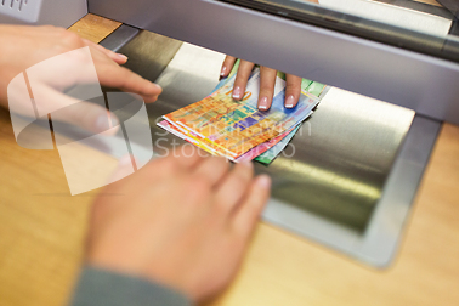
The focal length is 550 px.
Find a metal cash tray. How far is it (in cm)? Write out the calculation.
Pixel: (319, 160)
Opposite edges: (106, 39), (409, 209)
Size in the image = sqrt((409 - 106)^2 + (209 - 39)^2) = 347 px
Physical size ≈ 33.0 cm
Depth = focal length * physical size / size in the image = 550 * 33.0 / 347 = 52.3 cm
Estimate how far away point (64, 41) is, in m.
0.488
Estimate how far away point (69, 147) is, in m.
0.453
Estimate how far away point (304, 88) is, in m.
0.596
